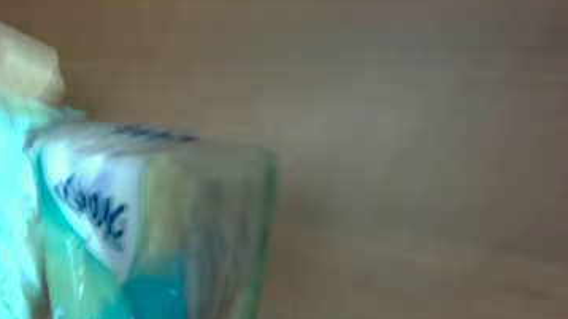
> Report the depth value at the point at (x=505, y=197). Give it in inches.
10.8
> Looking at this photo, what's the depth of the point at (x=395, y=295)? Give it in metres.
0.270
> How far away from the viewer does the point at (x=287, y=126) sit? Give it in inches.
11.1
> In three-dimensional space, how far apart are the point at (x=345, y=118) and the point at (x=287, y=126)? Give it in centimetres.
3.0
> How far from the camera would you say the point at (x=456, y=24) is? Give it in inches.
11.3
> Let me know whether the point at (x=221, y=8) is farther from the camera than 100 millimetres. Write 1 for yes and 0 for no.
1
